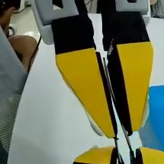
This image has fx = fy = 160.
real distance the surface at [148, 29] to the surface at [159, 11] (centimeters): 198
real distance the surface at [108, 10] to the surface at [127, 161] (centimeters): 21
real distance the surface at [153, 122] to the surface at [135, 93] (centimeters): 20
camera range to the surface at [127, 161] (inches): 8
